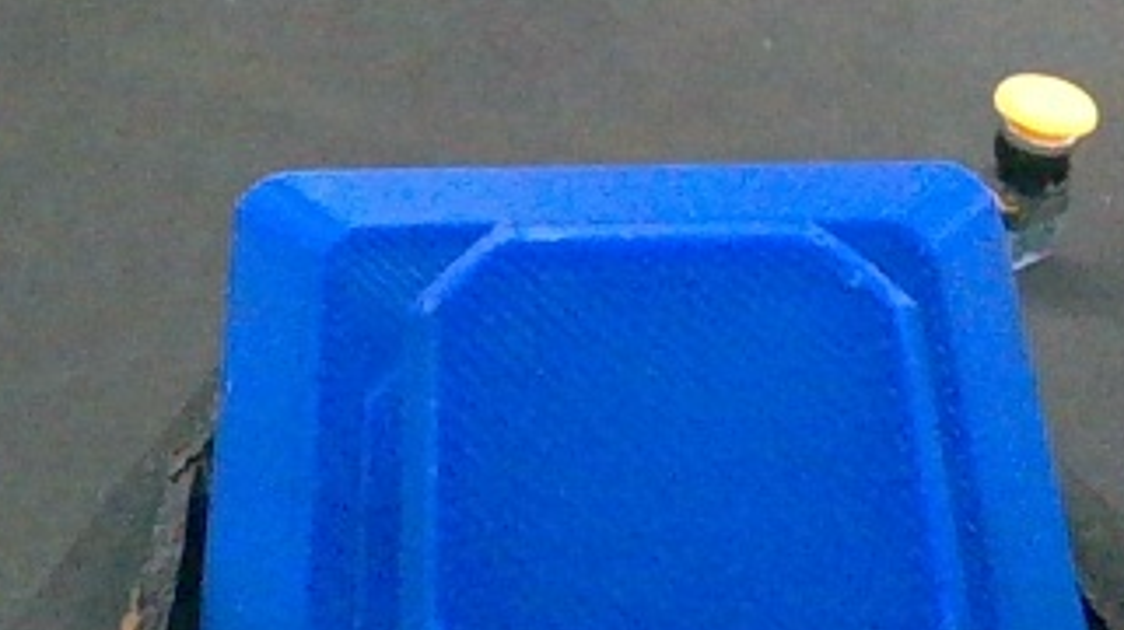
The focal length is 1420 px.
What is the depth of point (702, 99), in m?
0.703
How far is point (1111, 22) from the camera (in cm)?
81.0
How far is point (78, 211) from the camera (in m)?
0.595
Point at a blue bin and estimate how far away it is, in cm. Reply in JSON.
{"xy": [642, 568], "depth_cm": 6.7}
